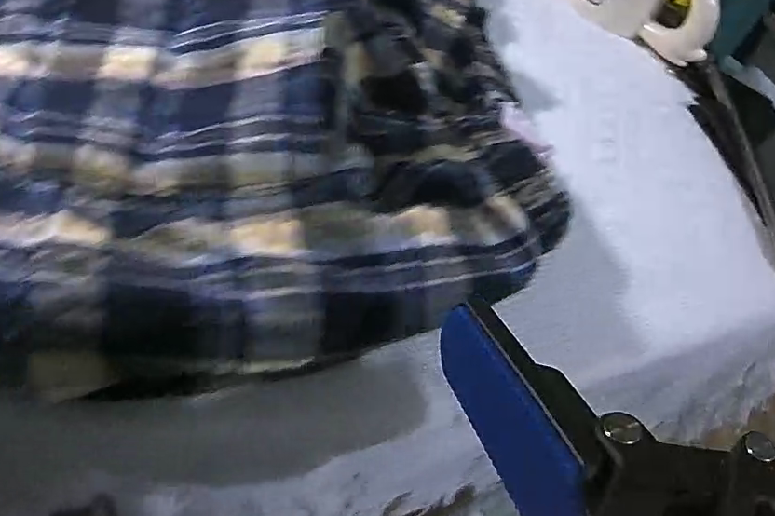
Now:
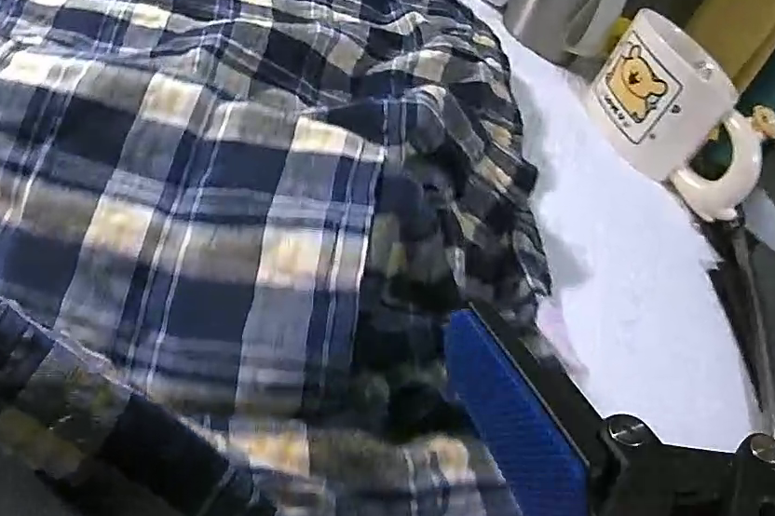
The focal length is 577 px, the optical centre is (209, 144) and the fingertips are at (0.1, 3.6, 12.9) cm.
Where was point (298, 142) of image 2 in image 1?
out of view
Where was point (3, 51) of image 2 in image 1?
out of view
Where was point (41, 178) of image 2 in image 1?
[60, 41]
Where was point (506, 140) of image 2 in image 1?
out of view
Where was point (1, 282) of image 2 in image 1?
[37, 113]
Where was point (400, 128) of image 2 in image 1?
out of view
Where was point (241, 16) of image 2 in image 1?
out of view
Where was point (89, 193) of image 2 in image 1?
[101, 44]
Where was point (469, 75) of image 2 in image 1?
out of view
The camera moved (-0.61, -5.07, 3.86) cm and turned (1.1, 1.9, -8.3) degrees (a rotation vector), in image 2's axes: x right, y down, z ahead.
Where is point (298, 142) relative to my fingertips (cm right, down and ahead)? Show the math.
Same point in image 1: out of view, so can't triangulate
Depth ≈ 16.8 cm
Right of the camera = (x − centre x) × depth / focal length = (298 − 209) × 16.8 / 577 = 2.6 cm
Down from the camera = (y − centre y) × depth / focal length = (142 − 144) × 16.8 / 577 = -0.1 cm
Offset = (right, down, depth) − fingertips = (2.6, -0.1, 16.8) − (0.1, 3.6, 12.9) = (2.5, -3.7, 3.9) cm
Would the fingertips close on that exact spot? no
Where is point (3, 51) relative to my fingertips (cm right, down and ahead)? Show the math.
Same point in image 1: out of view, so can't triangulate
Depth ≈ 19.3 cm
Right of the camera ≈ -7.3 cm
Down from the camera ≈ -3.3 cm
Offset = (right, down, depth) − fingertips = (-7.3, -3.3, 19.3) − (0.1, 3.6, 12.9) = (-7.4, -6.9, 6.4) cm
Would the fingertips close on that exact spot? no
